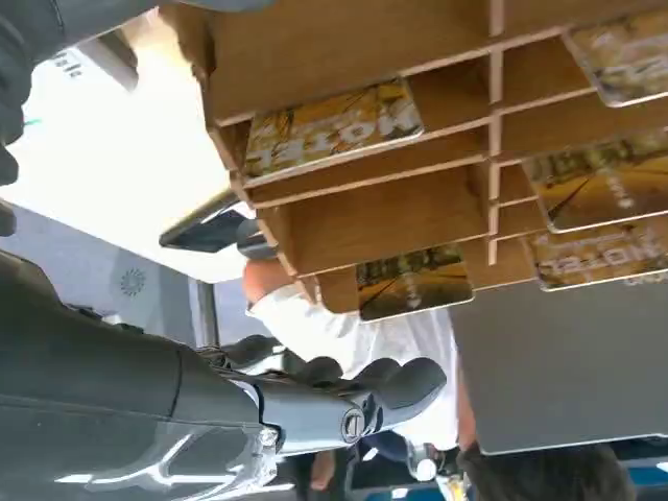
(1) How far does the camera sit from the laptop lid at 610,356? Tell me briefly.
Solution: In this image, the depth of the laptop lid at 610,356 is roughly 36.9 cm.
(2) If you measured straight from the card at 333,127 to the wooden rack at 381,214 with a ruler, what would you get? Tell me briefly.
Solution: The distance from the card at 333,127 to the wooden rack at 381,214 is 10.8 cm.
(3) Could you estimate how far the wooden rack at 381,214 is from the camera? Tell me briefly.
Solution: The wooden rack at 381,214 appears at a camera distance of 24.6 cm.
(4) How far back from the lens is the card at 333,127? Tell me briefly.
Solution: Measured from the camera, the card at 333,127 is 14.2 cm away.
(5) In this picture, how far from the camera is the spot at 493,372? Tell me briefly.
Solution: Along the camera's viewing axis, the spot at 493,372 is 38.5 cm out.
